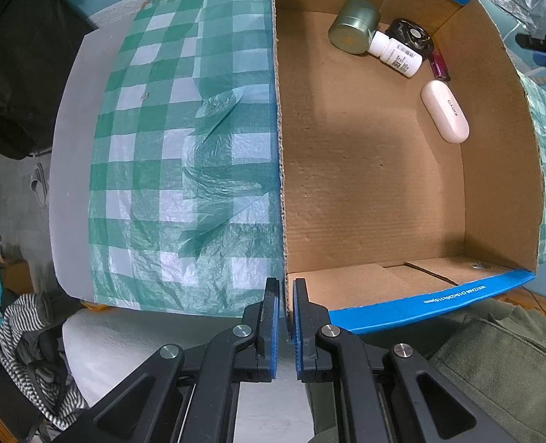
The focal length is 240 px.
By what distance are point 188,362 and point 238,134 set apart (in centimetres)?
18.8

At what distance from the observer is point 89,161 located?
20.3 cm

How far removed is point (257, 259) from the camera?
21.2cm

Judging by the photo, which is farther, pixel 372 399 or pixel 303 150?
pixel 303 150

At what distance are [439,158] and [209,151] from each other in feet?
0.789

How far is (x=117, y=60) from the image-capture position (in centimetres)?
19.5

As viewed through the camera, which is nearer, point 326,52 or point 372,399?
point 372,399

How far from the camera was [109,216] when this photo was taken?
207 millimetres

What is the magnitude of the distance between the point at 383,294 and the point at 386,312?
3.1 cm

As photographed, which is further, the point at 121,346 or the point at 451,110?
the point at 121,346

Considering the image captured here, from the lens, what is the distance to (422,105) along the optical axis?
20.1cm

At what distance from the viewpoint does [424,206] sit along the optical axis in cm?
20.8

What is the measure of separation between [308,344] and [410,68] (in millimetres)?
261

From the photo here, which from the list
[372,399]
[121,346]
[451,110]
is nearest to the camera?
[372,399]

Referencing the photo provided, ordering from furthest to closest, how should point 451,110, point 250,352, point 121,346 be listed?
1. point 121,346
2. point 451,110
3. point 250,352

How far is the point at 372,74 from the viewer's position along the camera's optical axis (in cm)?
19.9

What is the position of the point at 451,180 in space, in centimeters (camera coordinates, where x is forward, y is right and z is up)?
(20.6, 19.9, 4.6)

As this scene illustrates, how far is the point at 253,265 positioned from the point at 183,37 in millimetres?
268

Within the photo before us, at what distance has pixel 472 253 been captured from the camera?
19.5 cm

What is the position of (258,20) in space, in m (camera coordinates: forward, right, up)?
(0.194, -0.019, 0.226)

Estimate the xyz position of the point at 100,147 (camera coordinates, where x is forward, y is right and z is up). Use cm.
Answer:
(20.3, -19.4, 8.2)

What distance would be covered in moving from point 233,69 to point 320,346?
0.788 feet

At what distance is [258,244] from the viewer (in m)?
0.211
